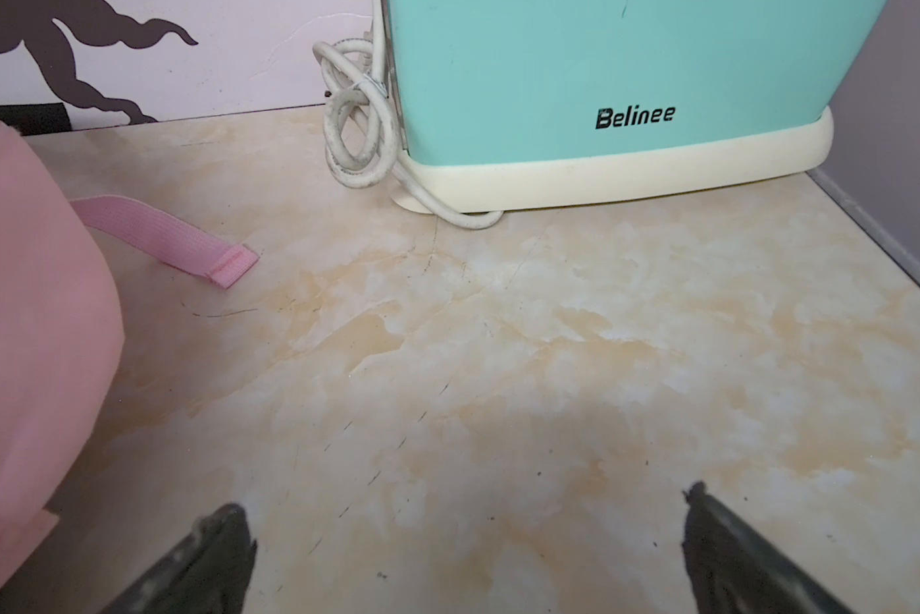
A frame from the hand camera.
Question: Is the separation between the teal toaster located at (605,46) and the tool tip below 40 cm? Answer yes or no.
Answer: yes

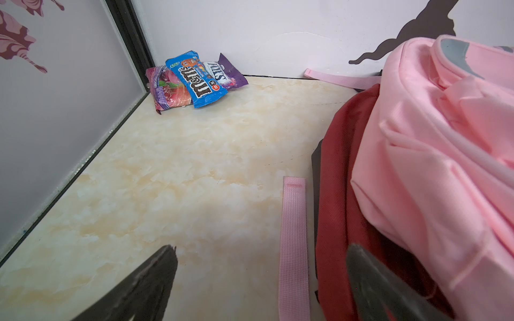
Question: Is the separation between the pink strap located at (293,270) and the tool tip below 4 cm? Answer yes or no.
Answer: no

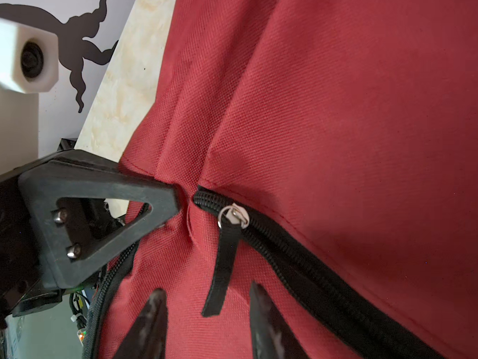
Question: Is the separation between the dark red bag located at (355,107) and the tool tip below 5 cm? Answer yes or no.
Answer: no

